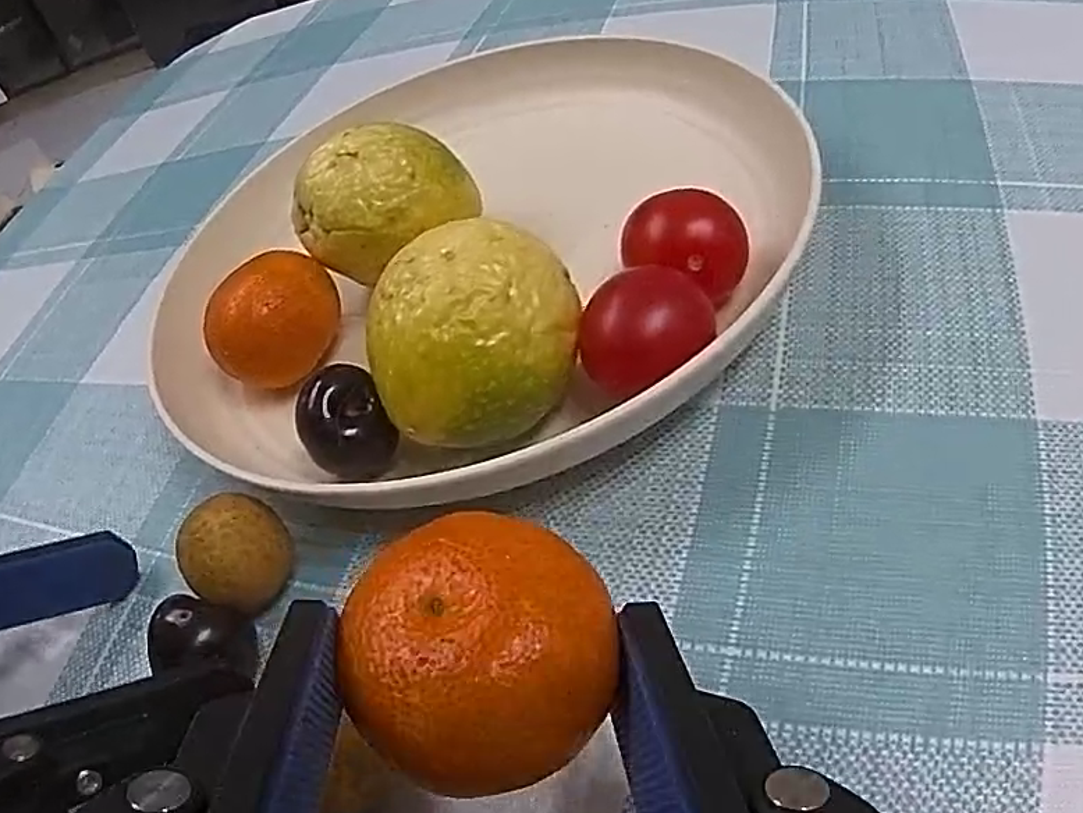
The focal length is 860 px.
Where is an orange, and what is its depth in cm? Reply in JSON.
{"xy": [475, 629], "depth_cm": 10.5}
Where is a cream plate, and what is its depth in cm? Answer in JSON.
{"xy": [568, 134], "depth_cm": 27.5}
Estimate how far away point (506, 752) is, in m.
0.102
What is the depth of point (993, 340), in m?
0.172
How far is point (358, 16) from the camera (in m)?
0.467
